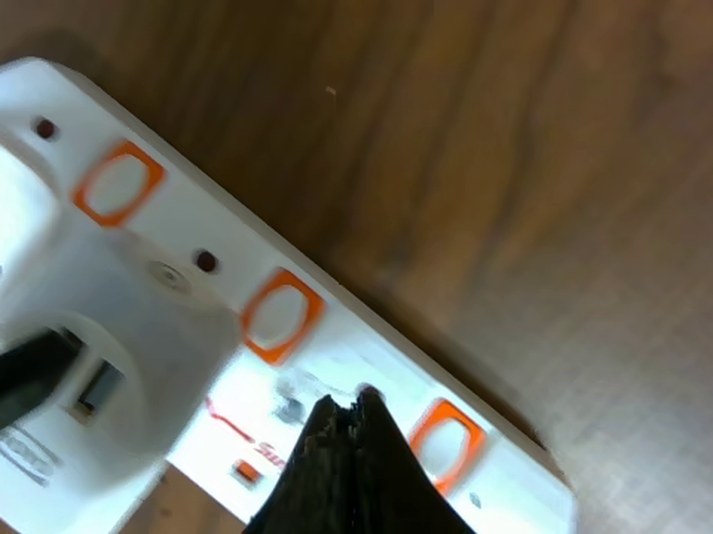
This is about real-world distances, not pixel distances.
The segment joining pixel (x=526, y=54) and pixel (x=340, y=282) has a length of 0.081 m.
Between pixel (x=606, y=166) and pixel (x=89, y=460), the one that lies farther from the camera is pixel (x=606, y=166).
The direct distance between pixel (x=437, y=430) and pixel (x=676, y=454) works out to 0.075 m.
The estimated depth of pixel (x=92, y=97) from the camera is 0.128 m.
